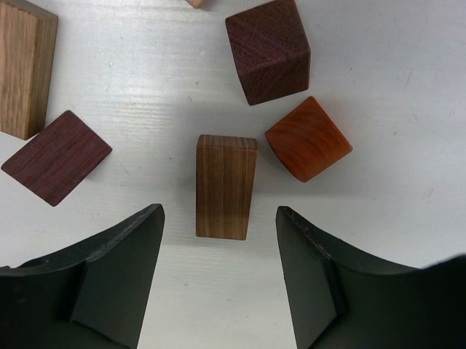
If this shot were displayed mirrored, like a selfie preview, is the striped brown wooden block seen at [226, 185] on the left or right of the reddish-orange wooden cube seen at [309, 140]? Right.
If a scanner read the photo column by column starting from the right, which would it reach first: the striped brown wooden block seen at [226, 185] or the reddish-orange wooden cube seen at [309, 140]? The reddish-orange wooden cube.
